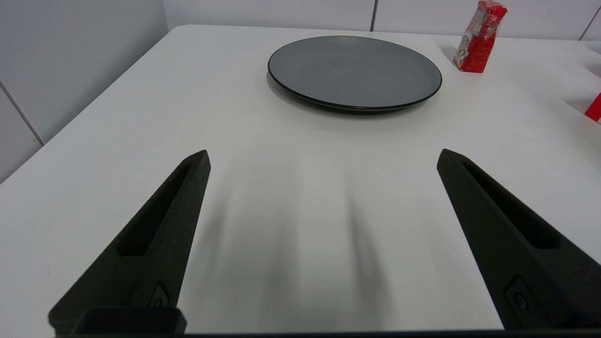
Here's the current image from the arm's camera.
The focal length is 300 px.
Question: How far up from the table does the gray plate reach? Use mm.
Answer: around 15 millimeters

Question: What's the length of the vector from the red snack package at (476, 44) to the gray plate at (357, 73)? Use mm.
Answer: around 178 millimeters

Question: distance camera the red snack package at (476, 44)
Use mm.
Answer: around 425 millimeters

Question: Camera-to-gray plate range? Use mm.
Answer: around 417 millimeters

